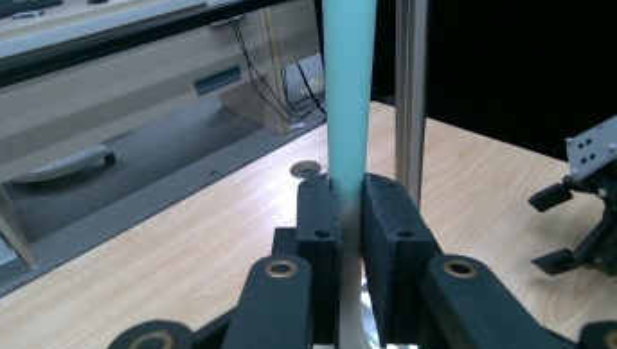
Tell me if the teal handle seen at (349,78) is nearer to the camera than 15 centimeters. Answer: Yes.
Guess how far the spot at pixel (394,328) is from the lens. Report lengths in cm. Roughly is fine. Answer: 8 centimeters.
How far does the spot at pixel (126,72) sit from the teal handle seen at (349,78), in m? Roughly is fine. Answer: 1.51 meters.
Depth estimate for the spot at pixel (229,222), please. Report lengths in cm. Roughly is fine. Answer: 53 centimeters.
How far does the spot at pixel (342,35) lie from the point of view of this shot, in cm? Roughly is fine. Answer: 8 centimeters.
